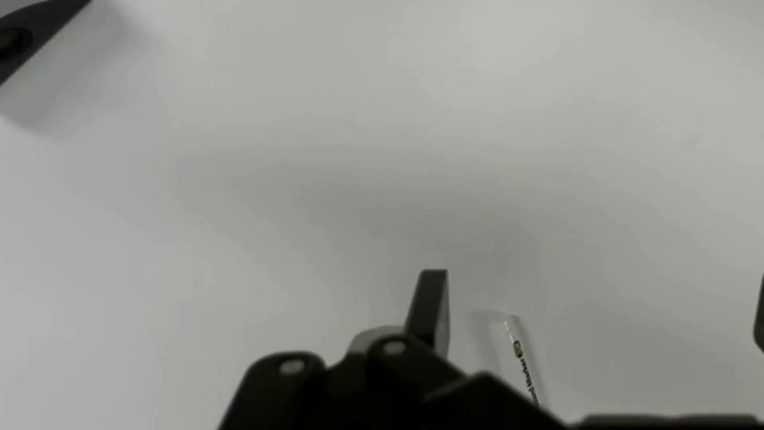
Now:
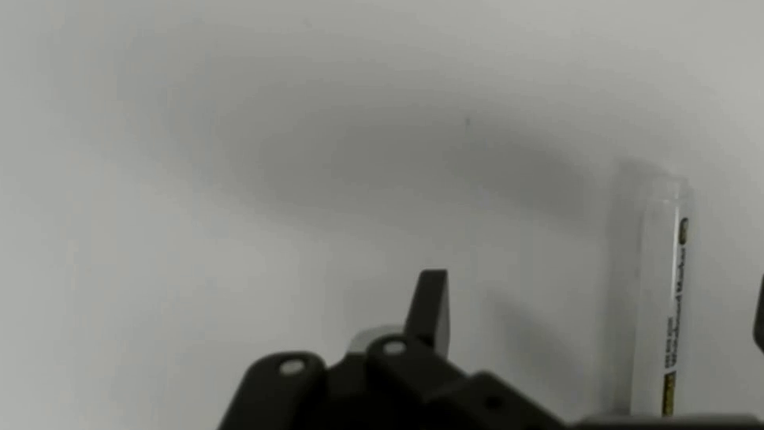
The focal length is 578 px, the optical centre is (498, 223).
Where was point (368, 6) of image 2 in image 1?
[293, 270]
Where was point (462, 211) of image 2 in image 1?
hidden
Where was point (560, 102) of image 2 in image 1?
hidden
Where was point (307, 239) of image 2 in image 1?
hidden
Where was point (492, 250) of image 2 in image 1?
hidden
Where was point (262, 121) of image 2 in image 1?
[249, 353]
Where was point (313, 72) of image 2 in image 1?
[272, 315]
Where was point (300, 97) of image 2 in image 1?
[268, 332]
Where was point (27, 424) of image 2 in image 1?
out of view
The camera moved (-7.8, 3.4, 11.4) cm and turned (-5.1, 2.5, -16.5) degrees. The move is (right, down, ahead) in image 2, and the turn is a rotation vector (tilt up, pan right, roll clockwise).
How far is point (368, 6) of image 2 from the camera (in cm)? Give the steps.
In image 1: (293, 270)
Lens distortion: small
With the camera's turn undone = (293, 270) rotated by (5.1, -2.5, 16.5) degrees = (267, 155)
Parallax in y = 155 − 6 = 149 px
Pixels from centre = 155 − 223 = -68 px
Depth = (focal length × move down − pixels from centre × move ahead) / parallax = (578 × 3.4 − (-68) × 11.4) / 149 = (1965.2 − (-775.2)) / 149 = 2740.4 / 149 = 18.4 cm
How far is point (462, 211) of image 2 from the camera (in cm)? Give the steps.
In image 1: hidden, so can't triangulate
Depth by eye ≈ 20.5 cm
